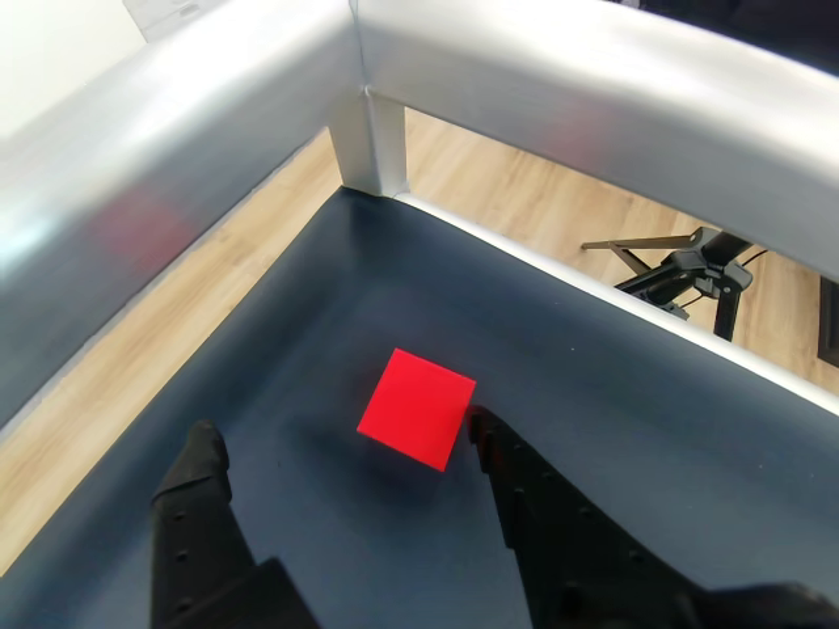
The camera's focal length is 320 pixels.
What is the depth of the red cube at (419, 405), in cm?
10.8
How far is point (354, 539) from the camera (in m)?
0.11
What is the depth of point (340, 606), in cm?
10.6
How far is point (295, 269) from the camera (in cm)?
15.8
